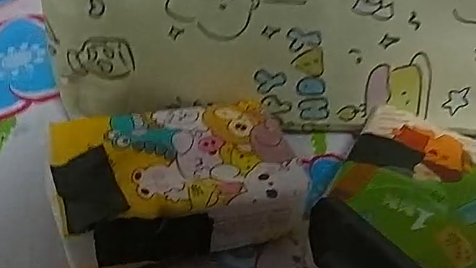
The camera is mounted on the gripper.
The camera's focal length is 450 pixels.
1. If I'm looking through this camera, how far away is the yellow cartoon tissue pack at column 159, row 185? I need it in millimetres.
125 mm
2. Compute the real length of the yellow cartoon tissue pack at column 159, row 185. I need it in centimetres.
7.3 cm
